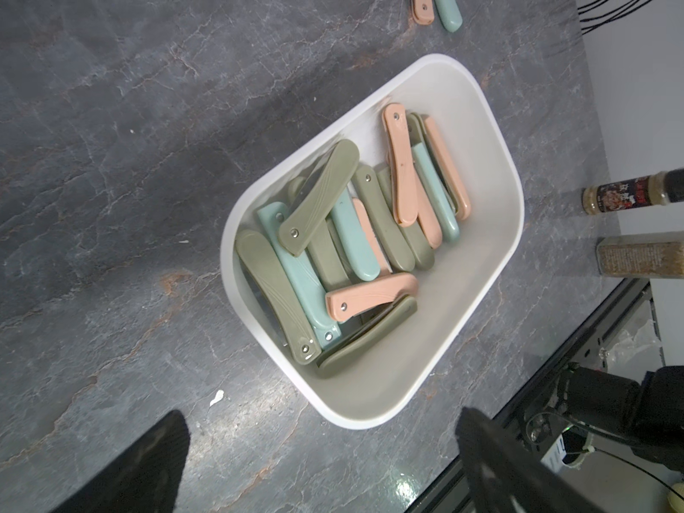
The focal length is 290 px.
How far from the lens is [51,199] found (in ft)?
0.506

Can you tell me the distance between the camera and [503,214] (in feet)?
0.899

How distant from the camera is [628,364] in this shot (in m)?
0.488

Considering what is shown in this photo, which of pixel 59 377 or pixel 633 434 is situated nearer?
pixel 59 377

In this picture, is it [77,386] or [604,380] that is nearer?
[77,386]

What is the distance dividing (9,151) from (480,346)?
1.357ft

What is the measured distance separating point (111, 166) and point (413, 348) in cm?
23.7

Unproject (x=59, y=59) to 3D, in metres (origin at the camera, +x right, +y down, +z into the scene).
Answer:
(-0.167, -0.109, 0.158)

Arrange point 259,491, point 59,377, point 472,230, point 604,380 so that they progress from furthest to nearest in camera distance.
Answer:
point 604,380
point 472,230
point 259,491
point 59,377

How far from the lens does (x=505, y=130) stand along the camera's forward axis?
1.199ft

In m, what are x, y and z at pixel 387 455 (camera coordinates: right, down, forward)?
(0.041, 0.172, 0.266)

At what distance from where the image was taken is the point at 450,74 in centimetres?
23.1

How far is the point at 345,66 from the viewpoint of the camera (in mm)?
255

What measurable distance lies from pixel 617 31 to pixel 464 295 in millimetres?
518

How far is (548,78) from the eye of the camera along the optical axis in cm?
41.4

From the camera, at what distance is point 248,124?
212mm

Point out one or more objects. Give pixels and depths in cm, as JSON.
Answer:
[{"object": "storage box", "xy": [491, 146], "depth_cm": 25.8}]

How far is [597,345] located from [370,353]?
15.79 inches
